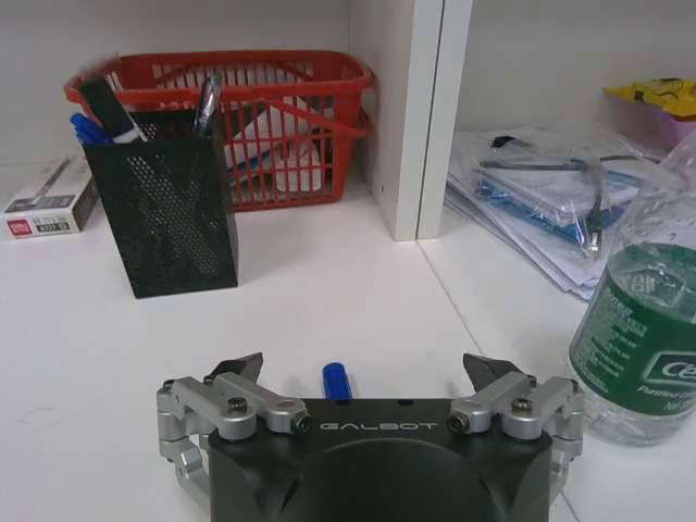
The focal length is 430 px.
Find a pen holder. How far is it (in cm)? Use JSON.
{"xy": [163, 213], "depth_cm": 26.6}
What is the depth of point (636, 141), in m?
0.568
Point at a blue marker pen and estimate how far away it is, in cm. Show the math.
Pixel: (338, 381)
Opposite edges: (322, 380), (349, 380)
Apparent span = 349 - 322 = 27 px
Actual span ≈ 1.4 cm
Distance = focal length * actual span / apparent span = 430 * 1.4 / 27 = 22.3 cm
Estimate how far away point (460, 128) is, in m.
0.564
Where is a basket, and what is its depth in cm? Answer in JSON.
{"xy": [273, 120], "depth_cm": 34.7}
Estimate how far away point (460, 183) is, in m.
0.401
